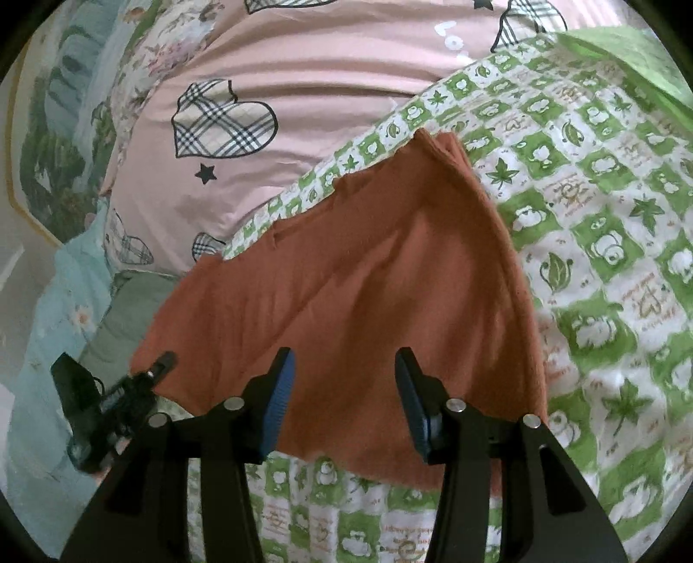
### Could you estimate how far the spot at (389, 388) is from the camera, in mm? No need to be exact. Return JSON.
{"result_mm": 157}

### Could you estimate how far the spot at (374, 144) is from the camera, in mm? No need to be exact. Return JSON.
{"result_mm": 341}

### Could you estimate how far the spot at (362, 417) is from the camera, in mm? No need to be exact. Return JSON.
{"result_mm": 162}

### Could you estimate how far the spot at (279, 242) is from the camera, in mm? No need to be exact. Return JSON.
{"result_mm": 386}

